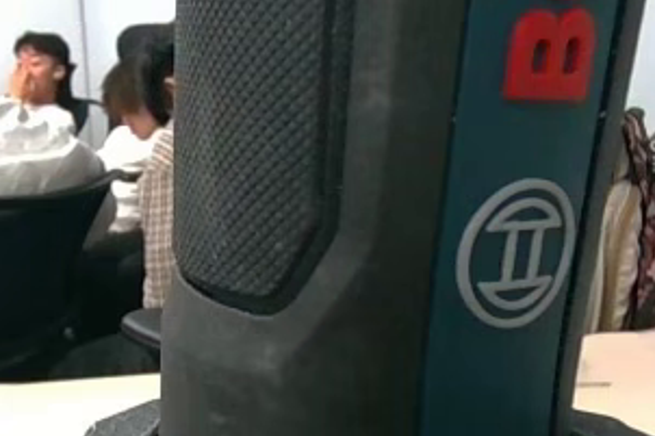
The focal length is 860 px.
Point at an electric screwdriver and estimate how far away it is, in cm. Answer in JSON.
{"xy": [408, 7], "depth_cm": 5.7}
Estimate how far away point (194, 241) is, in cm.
6.8
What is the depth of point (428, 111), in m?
0.059
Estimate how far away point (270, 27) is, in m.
0.061
